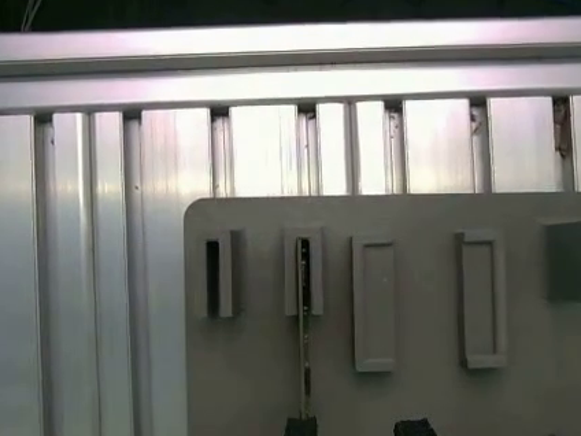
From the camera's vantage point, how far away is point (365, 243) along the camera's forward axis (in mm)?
228

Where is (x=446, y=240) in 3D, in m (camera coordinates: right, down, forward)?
(0.069, 0.010, 0.236)

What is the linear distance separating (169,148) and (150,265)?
0.175ft

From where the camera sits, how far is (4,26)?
111.9 cm

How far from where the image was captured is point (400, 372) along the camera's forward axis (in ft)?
0.767

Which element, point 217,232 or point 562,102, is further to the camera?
point 562,102

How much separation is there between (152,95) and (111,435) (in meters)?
0.154

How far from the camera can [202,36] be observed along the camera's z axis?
25.3 cm

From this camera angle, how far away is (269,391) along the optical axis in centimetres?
23.5

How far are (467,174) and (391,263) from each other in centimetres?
5.8

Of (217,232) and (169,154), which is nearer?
(217,232)

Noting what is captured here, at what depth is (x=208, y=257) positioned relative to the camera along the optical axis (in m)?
0.221

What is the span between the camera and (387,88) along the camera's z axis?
25.1 centimetres

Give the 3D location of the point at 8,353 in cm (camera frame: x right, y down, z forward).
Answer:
(-12.5, 6.0, 24.6)

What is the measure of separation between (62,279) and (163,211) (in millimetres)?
54

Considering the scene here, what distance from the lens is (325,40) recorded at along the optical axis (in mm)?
251
